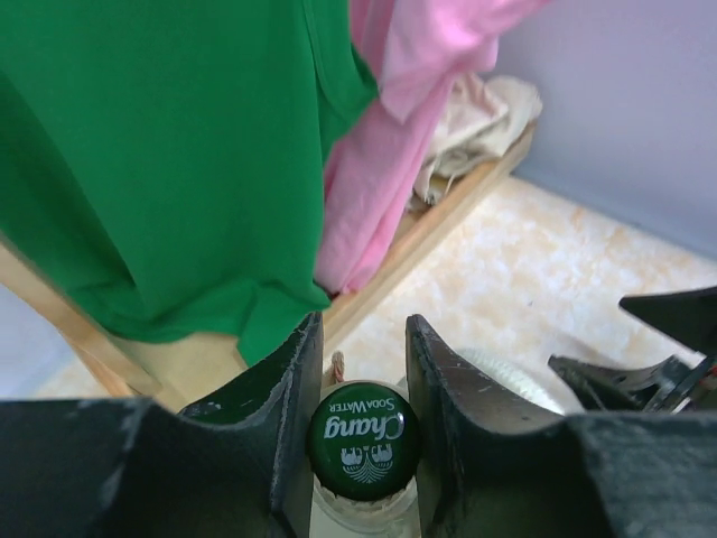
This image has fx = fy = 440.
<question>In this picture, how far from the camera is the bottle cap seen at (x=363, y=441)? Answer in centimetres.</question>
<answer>Roughly 9.4 centimetres.</answer>
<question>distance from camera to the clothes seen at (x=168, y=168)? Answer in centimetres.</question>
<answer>Roughly 28.0 centimetres.</answer>
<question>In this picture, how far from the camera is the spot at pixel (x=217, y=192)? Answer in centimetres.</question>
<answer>Roughly 31.5 centimetres.</answer>
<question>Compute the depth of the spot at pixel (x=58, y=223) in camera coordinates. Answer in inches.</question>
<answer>Roughly 12.6 inches.</answer>
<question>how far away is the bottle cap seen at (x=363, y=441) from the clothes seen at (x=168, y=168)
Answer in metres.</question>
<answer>Roughly 0.247 metres.</answer>
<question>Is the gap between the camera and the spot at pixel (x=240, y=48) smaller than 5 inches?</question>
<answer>Nope.</answer>
